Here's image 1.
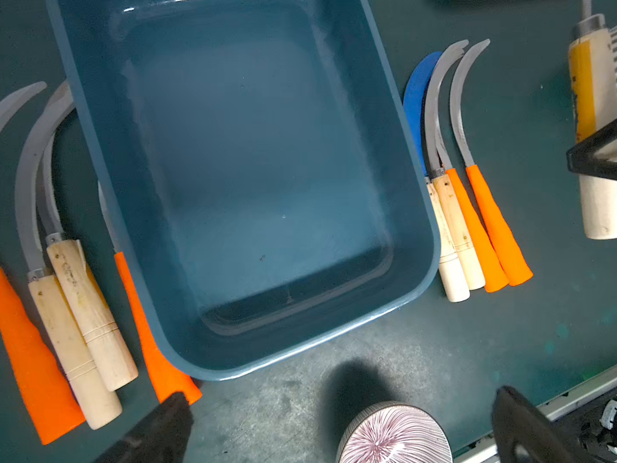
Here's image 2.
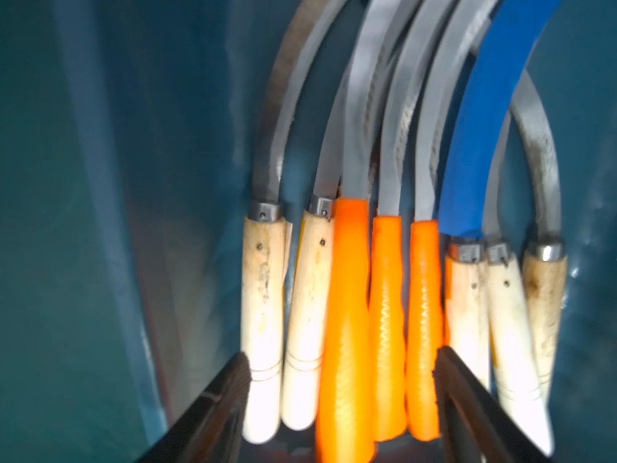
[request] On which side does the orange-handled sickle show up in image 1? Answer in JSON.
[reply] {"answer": "right"}
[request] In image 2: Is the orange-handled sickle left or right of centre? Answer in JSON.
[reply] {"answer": "right"}
